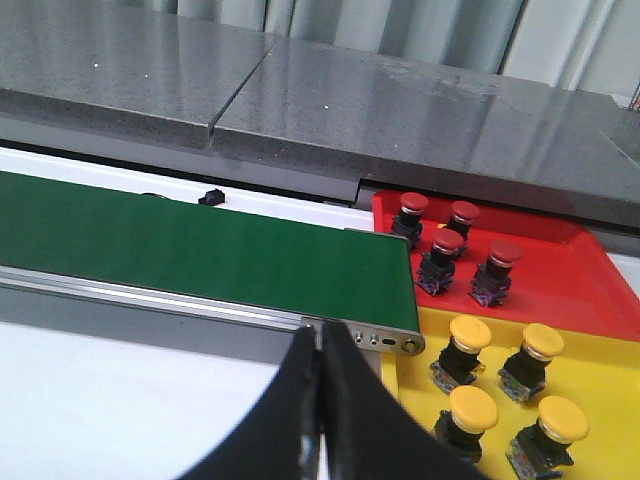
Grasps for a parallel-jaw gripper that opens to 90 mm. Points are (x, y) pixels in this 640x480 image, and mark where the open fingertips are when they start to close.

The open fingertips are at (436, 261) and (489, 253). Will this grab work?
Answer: No

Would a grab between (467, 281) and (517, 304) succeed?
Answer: No

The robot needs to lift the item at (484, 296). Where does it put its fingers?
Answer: [[474, 260], [521, 279]]

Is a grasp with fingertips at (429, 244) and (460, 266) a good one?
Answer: Yes

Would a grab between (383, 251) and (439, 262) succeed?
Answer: No

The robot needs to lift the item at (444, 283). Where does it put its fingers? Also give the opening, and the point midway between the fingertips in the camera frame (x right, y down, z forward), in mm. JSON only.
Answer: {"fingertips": [[419, 249], [465, 265]], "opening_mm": 56, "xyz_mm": [150, 34, 591]}

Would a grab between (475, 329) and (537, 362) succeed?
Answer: No

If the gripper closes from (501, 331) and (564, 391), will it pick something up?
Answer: Yes

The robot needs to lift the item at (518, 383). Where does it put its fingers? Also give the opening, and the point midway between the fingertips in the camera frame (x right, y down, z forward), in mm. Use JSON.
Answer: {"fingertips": [[503, 342], [562, 376]], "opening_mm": 58, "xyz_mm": [206, 124, 474]}

